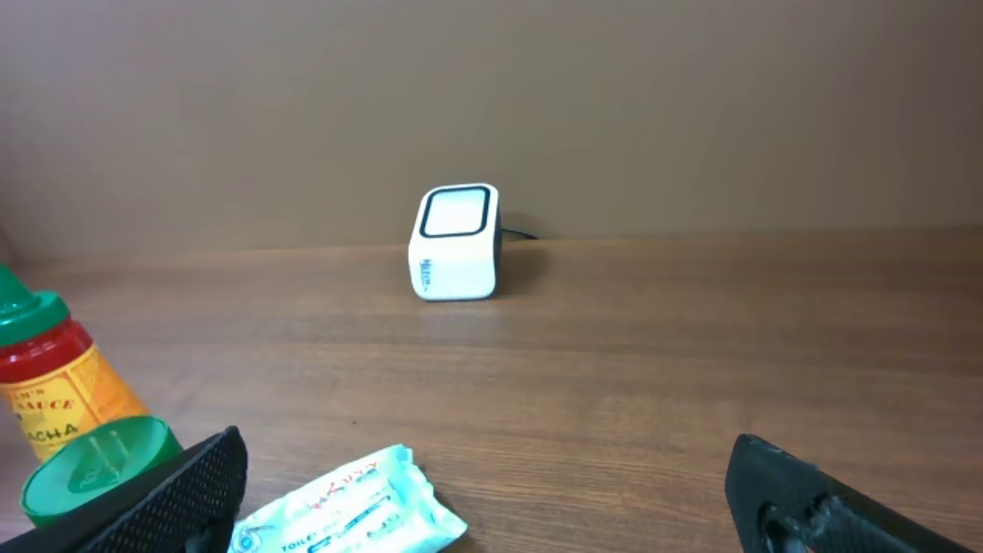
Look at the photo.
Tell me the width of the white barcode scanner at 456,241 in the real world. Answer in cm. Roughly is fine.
The white barcode scanner at 456,241 measures 9 cm across.
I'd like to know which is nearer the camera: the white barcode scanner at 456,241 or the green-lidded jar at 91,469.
Comparing the white barcode scanner at 456,241 with the green-lidded jar at 91,469, the nearer to the camera is the green-lidded jar.
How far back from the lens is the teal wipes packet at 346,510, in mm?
Along the camera's viewing axis, the teal wipes packet at 346,510 is 271 mm out.
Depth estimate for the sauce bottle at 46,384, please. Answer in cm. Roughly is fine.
The sauce bottle at 46,384 is at a depth of 27 cm.
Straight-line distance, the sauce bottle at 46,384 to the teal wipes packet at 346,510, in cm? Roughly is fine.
The Euclidean distance from the sauce bottle at 46,384 to the teal wipes packet at 346,510 measures 18 cm.
